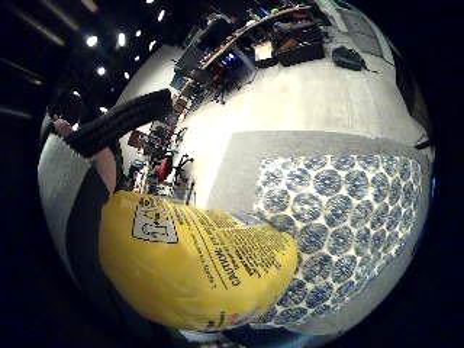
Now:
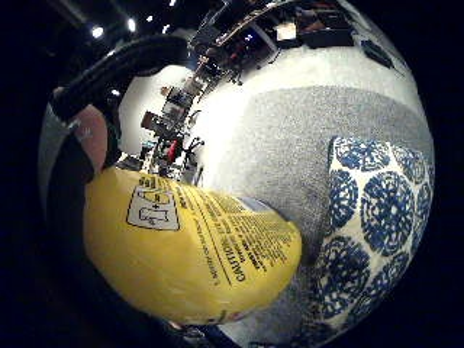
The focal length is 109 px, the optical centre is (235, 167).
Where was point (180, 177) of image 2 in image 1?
[172, 193]
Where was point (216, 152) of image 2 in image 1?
[206, 168]
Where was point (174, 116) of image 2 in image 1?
[161, 134]
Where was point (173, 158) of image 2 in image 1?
[164, 176]
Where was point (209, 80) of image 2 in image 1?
[193, 98]
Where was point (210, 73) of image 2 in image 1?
[195, 91]
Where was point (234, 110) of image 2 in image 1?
[219, 129]
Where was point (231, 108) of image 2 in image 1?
[216, 126]
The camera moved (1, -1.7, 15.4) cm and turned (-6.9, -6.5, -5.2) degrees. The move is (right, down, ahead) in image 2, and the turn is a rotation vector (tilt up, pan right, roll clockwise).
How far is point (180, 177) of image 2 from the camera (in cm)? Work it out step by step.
In image 1: (172, 193)
Lens distortion: too large to triangulate
Estimated depth ≈ 217.0 cm
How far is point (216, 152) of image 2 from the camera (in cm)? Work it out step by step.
In image 1: (206, 168)
Lens distortion: small
Corrected for the turn = (206, 168) rotated by (6.9, 6.5, 5.2) degrees = (219, 153)
Parallax in x = 219 − 216 = 3 px, too small to triangulate
Estimated depth ≈ 141.5 cm
